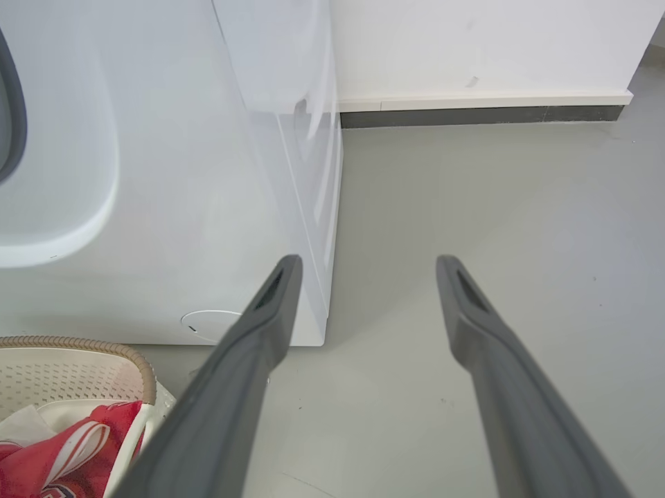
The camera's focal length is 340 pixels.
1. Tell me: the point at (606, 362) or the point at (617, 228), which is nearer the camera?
point at (606, 362)
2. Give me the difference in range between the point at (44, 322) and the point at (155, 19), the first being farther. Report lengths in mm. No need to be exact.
314
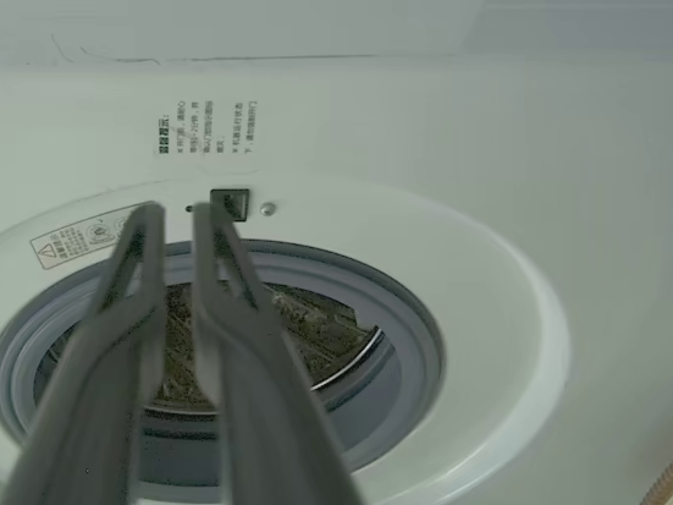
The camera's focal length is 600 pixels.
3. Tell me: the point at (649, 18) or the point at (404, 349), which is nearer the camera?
point at (649, 18)
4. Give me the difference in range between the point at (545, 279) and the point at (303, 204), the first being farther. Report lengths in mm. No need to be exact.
62
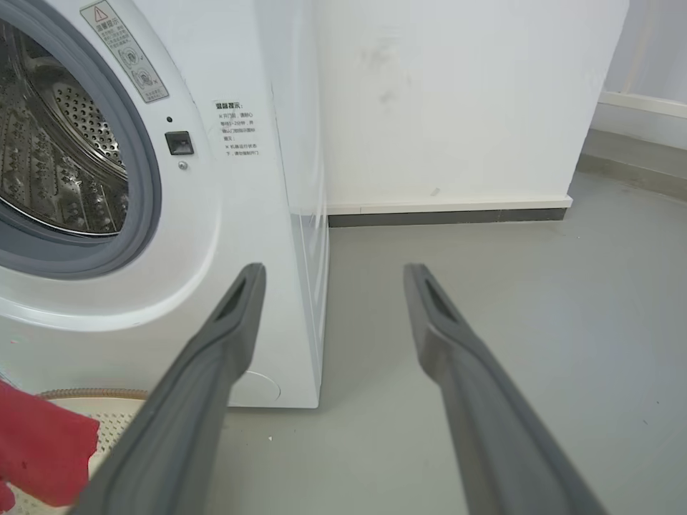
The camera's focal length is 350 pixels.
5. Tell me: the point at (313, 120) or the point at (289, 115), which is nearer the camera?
point at (289, 115)
